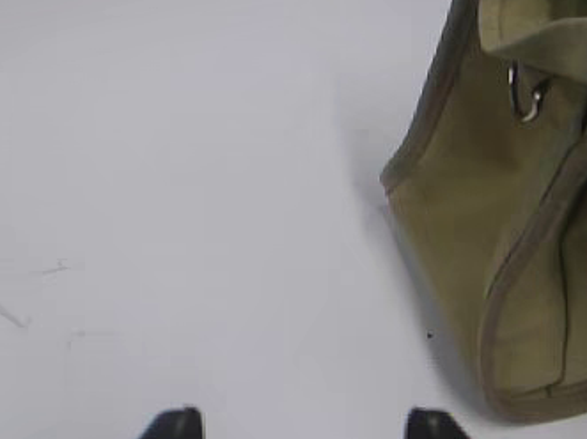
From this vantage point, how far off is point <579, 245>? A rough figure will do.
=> ~35 cm
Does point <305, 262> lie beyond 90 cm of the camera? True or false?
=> false
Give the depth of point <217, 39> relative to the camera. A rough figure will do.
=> ~59 cm
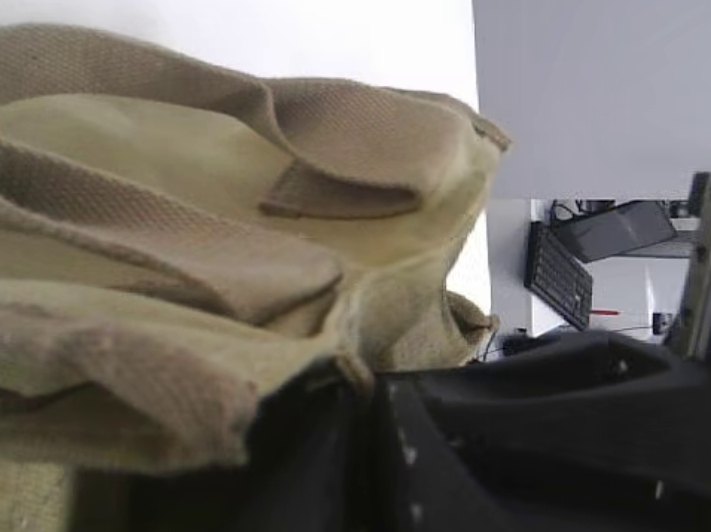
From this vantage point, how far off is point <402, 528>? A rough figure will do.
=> ~8 cm
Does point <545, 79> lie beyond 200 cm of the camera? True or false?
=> false
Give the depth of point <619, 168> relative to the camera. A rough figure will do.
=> ~104 cm
